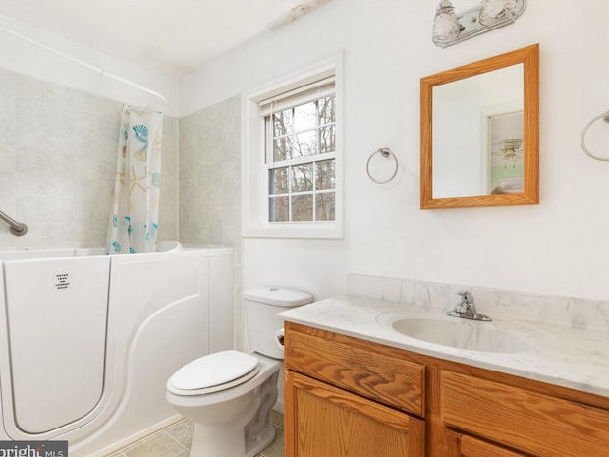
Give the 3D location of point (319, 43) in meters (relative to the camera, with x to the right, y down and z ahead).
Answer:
(0.09, -1.04, 1.81)

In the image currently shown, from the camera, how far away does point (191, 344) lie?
2052mm

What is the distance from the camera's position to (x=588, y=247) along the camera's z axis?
1091 millimetres

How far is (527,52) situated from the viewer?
1167 millimetres

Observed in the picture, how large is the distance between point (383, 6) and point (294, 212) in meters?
1.23

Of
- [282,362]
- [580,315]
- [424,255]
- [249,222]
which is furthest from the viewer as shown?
[249,222]

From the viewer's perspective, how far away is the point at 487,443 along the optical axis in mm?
815

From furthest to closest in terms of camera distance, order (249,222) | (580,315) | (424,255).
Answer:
(249,222) → (424,255) → (580,315)

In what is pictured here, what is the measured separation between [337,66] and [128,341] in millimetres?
1876

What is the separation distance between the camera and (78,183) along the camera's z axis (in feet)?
7.26

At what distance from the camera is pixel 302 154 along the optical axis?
7.06 feet

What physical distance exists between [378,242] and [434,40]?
0.88 m

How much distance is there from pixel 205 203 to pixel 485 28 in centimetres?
203

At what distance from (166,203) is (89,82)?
996mm

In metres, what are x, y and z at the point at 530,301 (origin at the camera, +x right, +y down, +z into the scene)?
(0.83, 0.27, 1.17)

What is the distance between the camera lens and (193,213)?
103 inches

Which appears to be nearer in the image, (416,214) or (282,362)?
(416,214)

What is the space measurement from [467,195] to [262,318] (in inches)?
47.2

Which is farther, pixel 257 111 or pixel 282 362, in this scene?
pixel 257 111

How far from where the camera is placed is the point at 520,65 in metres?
1.19

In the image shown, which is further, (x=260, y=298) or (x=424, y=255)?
(x=260, y=298)

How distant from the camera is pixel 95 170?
2306 millimetres

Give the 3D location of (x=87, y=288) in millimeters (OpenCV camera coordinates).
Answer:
(-1090, 302, 1617)
